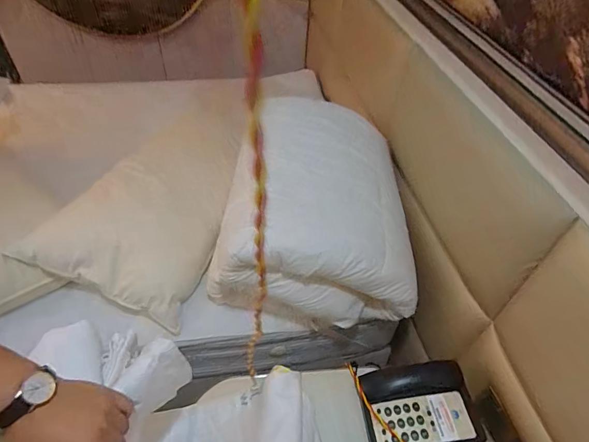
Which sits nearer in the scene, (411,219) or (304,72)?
(411,219)

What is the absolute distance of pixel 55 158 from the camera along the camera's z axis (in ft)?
4.938

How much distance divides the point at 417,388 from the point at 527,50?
66.5 cm

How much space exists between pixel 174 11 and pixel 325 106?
1606 mm

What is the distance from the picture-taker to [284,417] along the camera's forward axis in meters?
0.549

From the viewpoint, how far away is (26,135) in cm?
148.6

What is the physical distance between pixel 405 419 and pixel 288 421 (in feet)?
1.059

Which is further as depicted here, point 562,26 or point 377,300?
point 377,300

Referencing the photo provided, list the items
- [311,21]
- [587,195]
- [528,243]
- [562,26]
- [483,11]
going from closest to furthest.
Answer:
1. [562,26]
2. [483,11]
3. [587,195]
4. [528,243]
5. [311,21]

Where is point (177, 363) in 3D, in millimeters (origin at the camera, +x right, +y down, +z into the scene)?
(-160, 194, 532)

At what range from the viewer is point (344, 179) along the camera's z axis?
929mm

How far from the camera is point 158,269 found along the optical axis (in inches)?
38.71

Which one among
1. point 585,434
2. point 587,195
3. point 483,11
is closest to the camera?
point 585,434

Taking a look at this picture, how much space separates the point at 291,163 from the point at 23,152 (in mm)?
1201

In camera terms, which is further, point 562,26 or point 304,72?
point 304,72

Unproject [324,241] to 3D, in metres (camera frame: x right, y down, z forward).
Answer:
(0.063, 0.042, 0.805)

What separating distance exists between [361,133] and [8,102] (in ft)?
3.937

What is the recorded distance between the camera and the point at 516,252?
1046 millimetres

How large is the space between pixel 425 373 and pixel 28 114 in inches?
64.15

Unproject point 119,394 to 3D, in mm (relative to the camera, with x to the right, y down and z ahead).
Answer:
(-202, 200, 449)

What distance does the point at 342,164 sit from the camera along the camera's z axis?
94.7 centimetres

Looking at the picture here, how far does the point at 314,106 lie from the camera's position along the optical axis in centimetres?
103.7

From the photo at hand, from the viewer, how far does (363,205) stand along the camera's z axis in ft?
2.992
